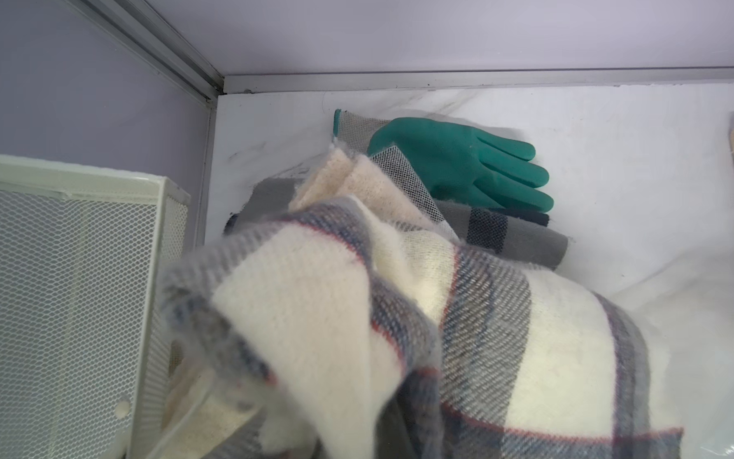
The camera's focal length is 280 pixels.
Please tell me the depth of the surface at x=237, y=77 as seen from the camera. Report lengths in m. Approx. 0.354 m
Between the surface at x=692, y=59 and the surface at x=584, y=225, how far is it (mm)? Approx. 181 mm
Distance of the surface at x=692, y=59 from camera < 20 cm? No
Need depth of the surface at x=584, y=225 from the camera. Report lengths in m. Approx. 0.271 m
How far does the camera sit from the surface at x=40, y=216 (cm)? Approx. 18.5 cm
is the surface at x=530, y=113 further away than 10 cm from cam Yes
